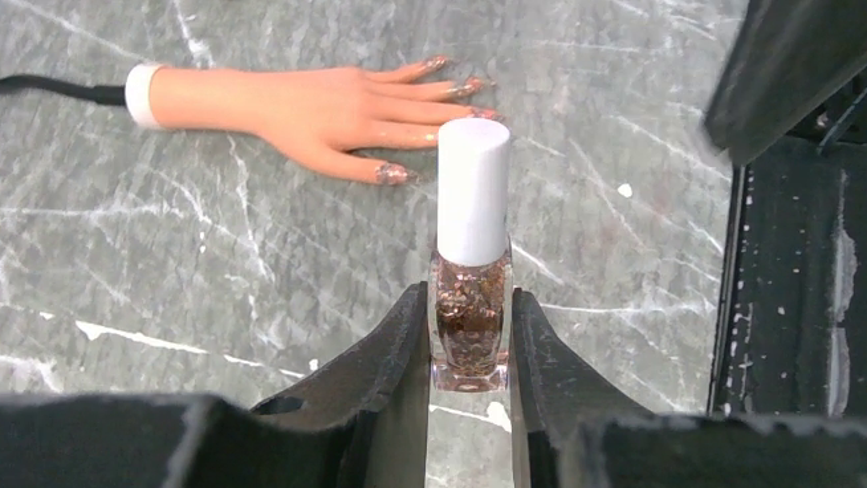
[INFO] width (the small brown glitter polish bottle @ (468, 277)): 2 centimeters
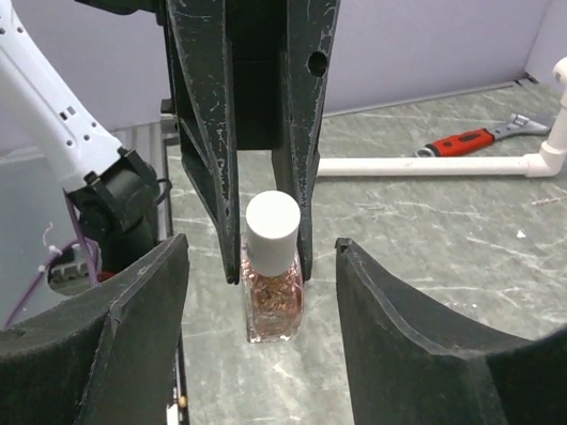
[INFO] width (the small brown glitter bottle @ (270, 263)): 2 centimeters
